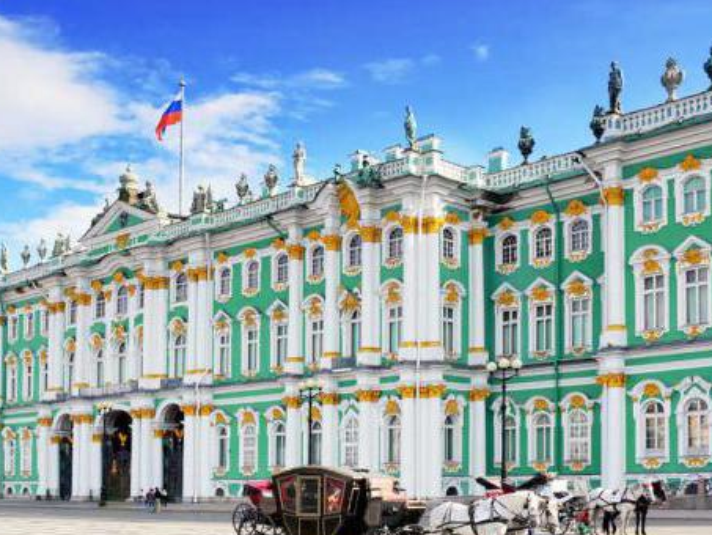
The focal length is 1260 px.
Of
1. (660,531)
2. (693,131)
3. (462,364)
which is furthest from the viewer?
(462,364)

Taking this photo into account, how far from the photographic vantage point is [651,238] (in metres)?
48.0

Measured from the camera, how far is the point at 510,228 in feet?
181

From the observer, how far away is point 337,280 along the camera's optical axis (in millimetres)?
57930

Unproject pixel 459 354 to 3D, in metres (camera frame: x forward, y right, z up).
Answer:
(54.55, 4.48, -3.77)

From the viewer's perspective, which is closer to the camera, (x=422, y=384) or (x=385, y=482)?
(x=385, y=482)

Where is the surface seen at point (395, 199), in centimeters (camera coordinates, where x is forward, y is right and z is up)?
(5517, 171, 298)

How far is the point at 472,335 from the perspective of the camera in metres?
55.0

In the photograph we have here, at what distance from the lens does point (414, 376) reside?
52775 millimetres

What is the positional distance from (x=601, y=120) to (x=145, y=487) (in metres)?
32.3

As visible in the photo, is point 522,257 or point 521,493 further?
point 522,257

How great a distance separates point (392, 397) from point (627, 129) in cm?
1505

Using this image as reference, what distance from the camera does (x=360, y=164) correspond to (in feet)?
188

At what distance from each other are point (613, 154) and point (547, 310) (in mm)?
7756

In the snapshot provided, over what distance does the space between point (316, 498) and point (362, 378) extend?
31.8 metres

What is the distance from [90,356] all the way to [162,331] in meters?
8.40

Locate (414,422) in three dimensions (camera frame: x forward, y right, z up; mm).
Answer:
(52679, 2427, -6468)

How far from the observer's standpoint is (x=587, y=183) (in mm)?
51095

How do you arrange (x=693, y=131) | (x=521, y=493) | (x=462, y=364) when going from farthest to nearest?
(x=462, y=364) > (x=693, y=131) > (x=521, y=493)

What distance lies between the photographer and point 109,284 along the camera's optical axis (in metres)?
73.6

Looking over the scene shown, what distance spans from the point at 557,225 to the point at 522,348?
544 cm

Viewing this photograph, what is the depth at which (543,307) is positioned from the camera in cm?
5335

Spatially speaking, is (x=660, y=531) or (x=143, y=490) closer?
(x=660, y=531)
